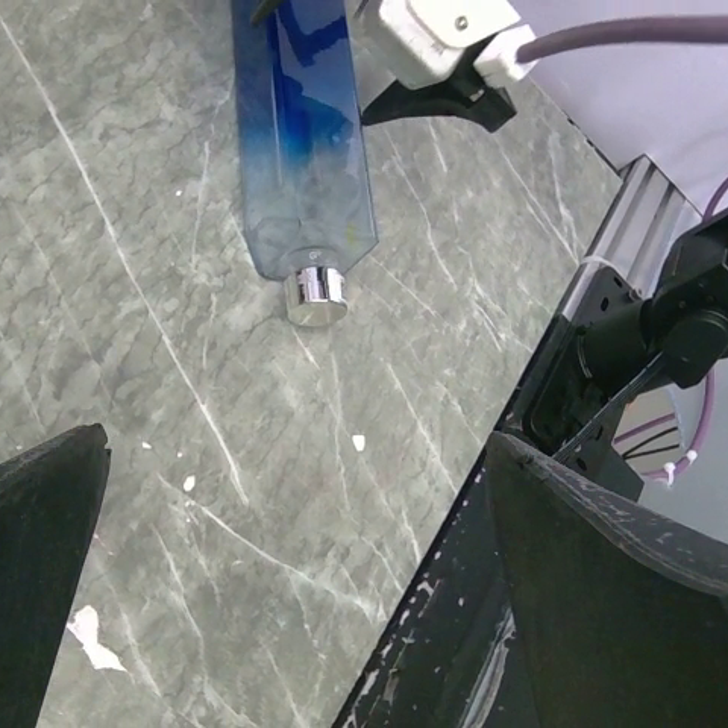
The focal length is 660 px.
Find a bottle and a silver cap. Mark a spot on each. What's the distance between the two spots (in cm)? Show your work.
Bottle: pixel (307, 193), depth ≈ 37.8 cm
Silver cap: pixel (316, 284), depth ≈ 36.2 cm
Gap across the image ≈ 5.5 cm
Depth gap = 37.8 − 36.2 = 1.6 cm
Straight-line distance = √(gap across the image² + depth gap²) = √(5.5² + 1.6²) = 5.7 cm
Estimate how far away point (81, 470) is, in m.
0.13
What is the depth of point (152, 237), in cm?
37.0
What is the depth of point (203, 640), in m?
0.31
